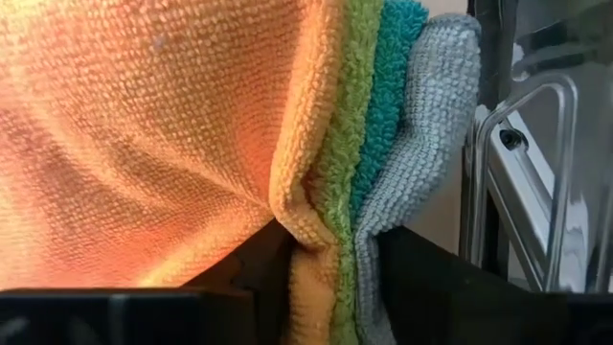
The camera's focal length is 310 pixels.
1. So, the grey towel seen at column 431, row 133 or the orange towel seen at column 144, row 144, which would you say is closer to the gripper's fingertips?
The grey towel.
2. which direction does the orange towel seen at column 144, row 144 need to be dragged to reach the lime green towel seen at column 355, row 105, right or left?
Right.
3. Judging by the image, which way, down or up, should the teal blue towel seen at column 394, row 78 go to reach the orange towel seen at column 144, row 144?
Down.
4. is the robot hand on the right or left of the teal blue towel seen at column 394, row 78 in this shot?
Left.
